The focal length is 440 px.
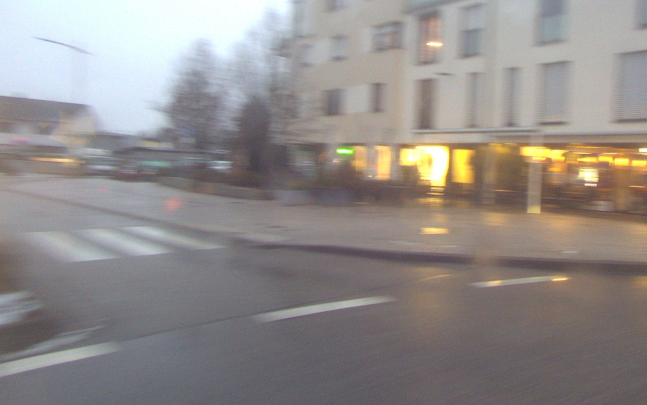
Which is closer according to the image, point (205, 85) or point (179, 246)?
point (179, 246)

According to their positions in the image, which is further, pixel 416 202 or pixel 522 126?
pixel 416 202

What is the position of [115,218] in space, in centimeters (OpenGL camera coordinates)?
(-572, -41, -1287)

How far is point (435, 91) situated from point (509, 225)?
12163 mm

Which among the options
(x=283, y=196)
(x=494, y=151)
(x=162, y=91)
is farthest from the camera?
(x=162, y=91)

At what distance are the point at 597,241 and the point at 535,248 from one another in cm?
166

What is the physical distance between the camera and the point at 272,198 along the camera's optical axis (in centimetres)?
1876

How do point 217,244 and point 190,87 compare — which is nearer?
point 217,244

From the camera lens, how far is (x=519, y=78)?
18.1 m

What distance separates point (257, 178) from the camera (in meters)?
22.5

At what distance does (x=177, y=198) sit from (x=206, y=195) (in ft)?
5.69

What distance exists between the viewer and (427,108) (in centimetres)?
2218

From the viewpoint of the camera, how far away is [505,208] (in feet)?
53.1

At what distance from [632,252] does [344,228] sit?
596 cm

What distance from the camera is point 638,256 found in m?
7.11

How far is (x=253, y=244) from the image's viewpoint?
9.29 meters

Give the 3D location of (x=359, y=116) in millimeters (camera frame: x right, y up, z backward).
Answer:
(2061, 4723, -25021)

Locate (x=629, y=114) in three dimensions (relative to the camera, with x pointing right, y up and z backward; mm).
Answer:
(11001, 3014, -14984)

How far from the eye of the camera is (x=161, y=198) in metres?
18.9

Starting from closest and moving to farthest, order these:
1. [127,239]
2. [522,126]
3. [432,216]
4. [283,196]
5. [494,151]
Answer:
[127,239]
[432,216]
[522,126]
[283,196]
[494,151]

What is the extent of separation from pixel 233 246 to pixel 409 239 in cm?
349

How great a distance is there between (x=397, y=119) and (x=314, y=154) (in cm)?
1290

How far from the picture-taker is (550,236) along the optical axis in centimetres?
905
